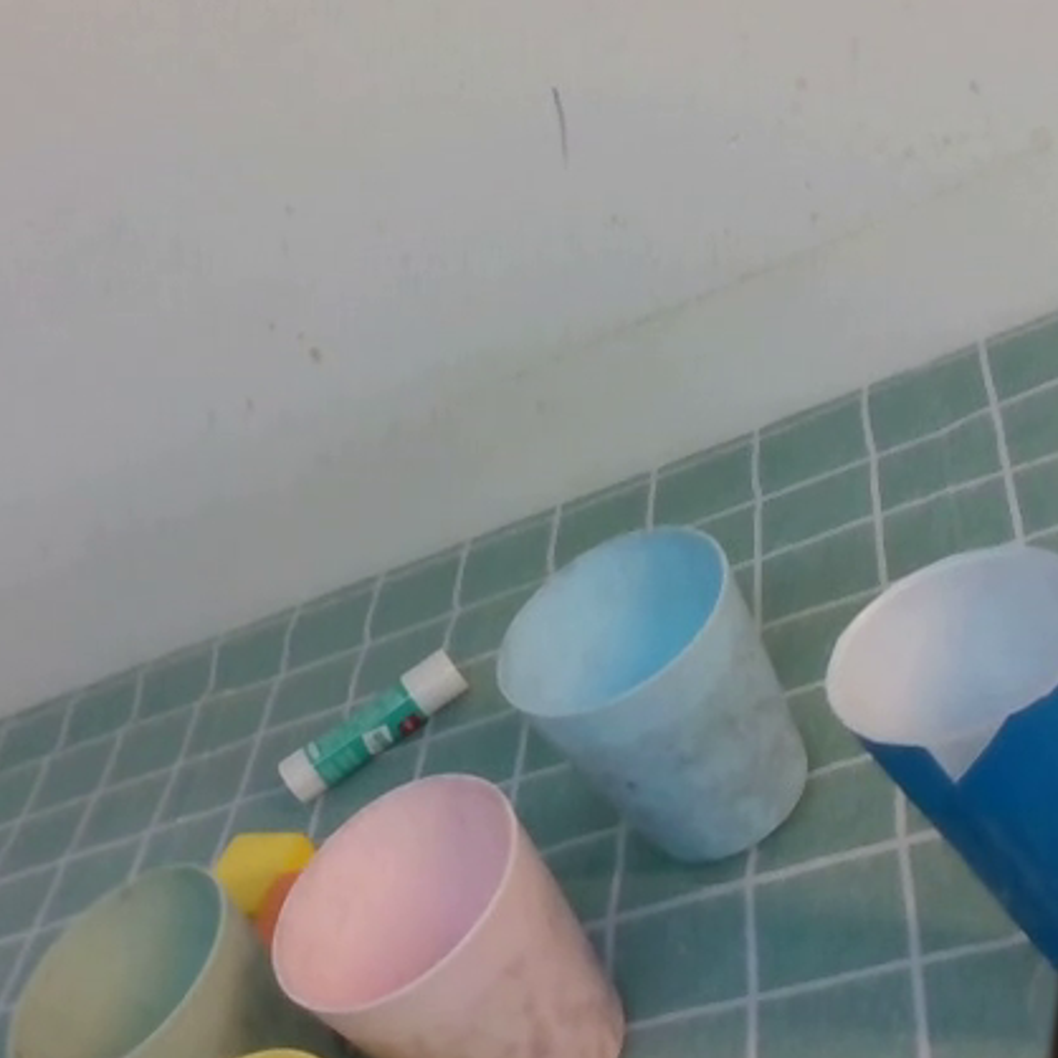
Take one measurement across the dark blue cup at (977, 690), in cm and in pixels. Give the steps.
Actual size ~ 8.9 cm
Opposite edges: (955, 556), (1018, 925)
Apparent size = sqrt((1018 - 955)**2 + (925 - 556)**2) = 374 px
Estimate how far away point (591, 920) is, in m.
0.504
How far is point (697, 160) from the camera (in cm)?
59.1
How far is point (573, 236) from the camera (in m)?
0.618
